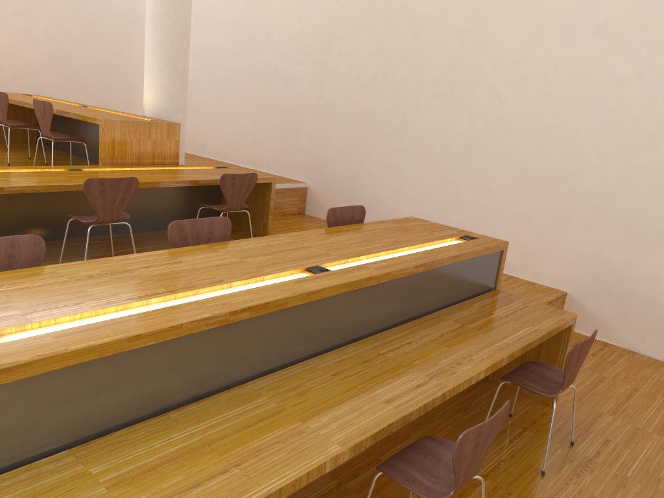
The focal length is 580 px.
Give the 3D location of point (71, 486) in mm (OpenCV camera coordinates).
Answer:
(-695, 635, 1535)

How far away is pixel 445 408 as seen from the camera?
3375 mm

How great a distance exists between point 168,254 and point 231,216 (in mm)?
3184

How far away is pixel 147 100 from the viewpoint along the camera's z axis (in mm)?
5685

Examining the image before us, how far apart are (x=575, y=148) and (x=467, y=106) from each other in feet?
3.52

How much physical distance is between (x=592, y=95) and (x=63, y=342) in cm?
436

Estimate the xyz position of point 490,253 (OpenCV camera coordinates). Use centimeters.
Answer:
(98, 3, 357)

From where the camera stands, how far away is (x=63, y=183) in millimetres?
3890

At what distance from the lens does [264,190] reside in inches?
212

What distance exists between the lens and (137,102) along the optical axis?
8.85 m

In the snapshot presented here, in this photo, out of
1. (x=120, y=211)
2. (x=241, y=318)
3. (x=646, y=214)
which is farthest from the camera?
(x=646, y=214)

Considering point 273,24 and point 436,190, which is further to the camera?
point 273,24

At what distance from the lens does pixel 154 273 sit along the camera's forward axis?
233 centimetres

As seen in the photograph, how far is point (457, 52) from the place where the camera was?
5317 mm

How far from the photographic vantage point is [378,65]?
233 inches

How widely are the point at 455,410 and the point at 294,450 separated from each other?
1801 millimetres

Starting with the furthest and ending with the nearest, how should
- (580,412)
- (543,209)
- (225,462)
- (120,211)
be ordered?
(543,209) → (120,211) → (580,412) → (225,462)

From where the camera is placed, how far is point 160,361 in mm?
1873

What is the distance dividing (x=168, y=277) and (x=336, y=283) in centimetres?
69

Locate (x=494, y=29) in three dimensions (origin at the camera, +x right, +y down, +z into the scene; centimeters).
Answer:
(143, -193, 506)

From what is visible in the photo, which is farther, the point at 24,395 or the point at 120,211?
the point at 120,211

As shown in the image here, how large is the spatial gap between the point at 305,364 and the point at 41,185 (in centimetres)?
243
